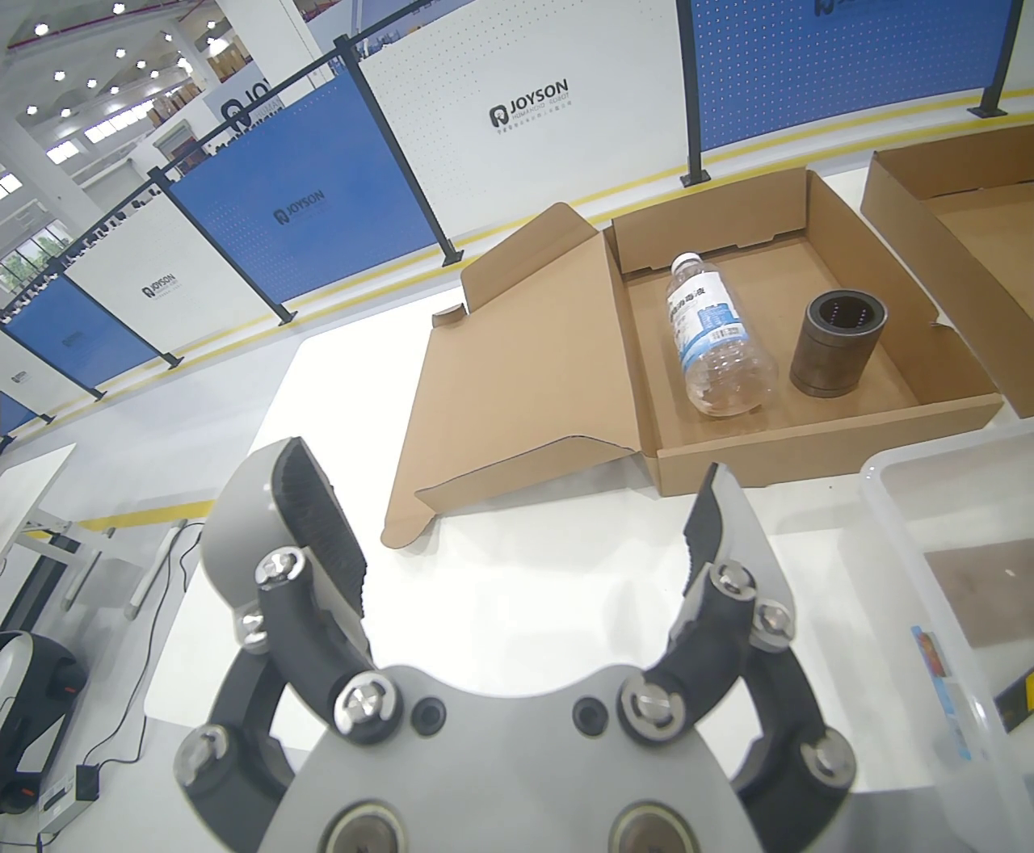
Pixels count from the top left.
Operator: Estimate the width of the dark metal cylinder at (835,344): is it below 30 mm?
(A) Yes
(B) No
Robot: B
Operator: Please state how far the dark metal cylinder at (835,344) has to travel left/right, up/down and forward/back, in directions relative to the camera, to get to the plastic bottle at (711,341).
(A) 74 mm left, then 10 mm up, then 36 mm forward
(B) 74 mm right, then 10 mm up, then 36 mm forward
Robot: A
